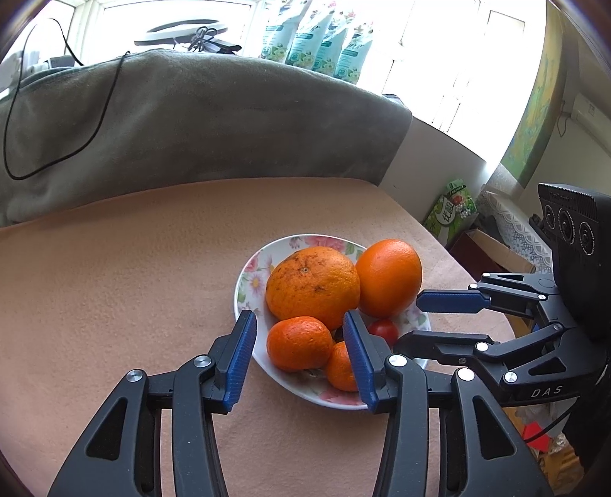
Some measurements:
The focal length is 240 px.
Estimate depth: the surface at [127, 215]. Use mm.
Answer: 227 mm
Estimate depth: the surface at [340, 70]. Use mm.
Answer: 448 mm
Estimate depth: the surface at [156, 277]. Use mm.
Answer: 190 mm
